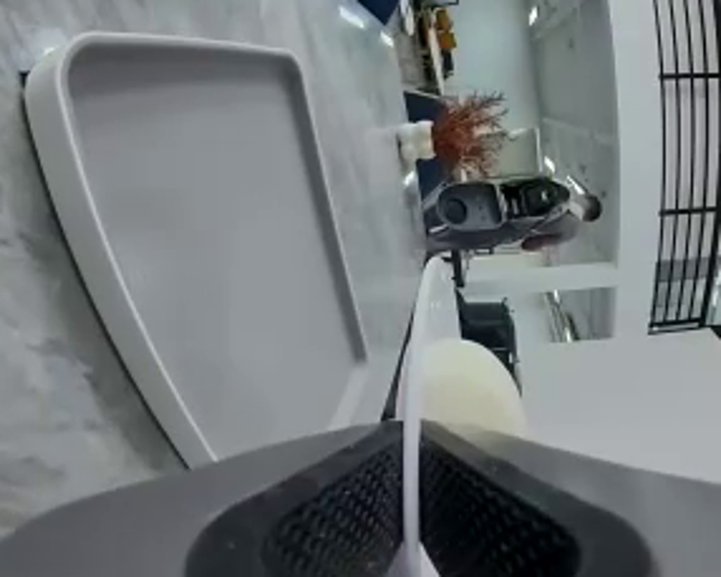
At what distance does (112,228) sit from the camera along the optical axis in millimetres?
187

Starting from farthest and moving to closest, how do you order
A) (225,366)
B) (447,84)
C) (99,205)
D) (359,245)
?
(447,84)
(359,245)
(225,366)
(99,205)

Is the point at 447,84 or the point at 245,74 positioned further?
the point at 447,84

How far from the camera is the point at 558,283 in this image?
399.3 centimetres

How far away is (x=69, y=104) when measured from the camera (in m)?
0.138

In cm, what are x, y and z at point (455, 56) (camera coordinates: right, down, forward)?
(187.9, -474.5, 675.2)

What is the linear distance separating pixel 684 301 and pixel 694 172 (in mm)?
1651

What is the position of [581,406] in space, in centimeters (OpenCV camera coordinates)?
(210.7, 121.1, 332.7)

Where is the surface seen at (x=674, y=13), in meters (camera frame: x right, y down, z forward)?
(3.068, -2.654, 2.416)

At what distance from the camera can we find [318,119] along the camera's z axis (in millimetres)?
442

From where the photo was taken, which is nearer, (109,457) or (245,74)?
(109,457)

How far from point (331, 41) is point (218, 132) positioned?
329mm

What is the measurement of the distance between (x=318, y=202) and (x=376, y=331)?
0.294 m

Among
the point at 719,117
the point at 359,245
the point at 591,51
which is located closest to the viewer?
the point at 359,245

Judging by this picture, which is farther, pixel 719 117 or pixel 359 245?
pixel 719 117

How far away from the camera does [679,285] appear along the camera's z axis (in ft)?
12.151

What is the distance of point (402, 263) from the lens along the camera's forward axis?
0.813 m

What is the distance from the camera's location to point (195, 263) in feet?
0.811

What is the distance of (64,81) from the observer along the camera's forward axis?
13.3 cm

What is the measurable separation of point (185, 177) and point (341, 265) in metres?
0.217

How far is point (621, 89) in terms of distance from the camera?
2903mm

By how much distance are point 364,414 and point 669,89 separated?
4380 millimetres

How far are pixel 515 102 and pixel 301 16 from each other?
7.970 m
